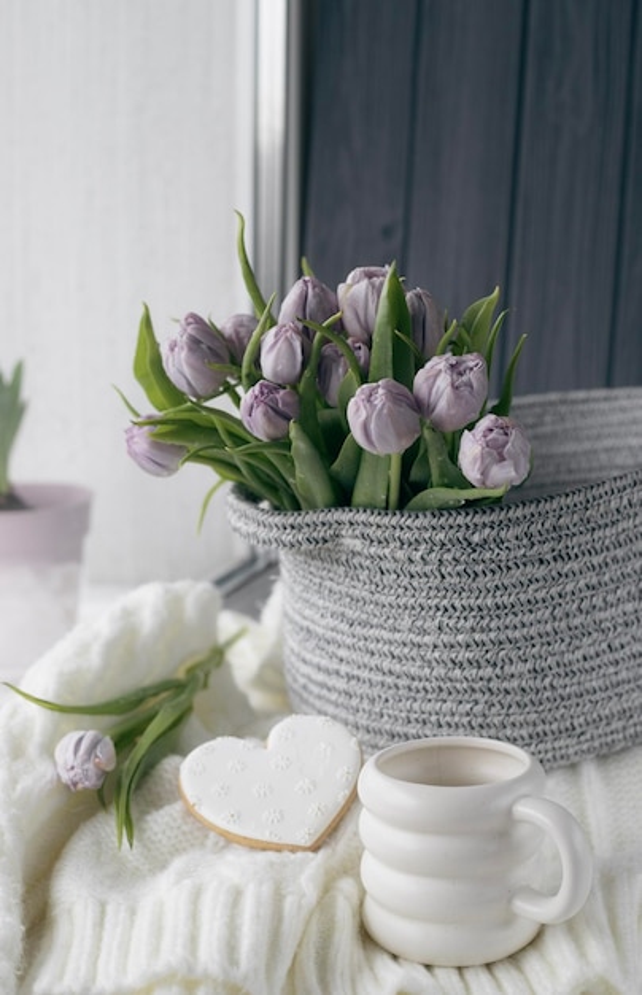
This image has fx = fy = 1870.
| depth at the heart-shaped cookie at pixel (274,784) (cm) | 98 |
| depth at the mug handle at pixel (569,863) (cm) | 86 |
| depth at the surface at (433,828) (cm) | 87 |
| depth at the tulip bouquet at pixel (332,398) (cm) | 103 |
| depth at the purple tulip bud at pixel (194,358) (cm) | 100 |
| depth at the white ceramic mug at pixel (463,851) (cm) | 87 |
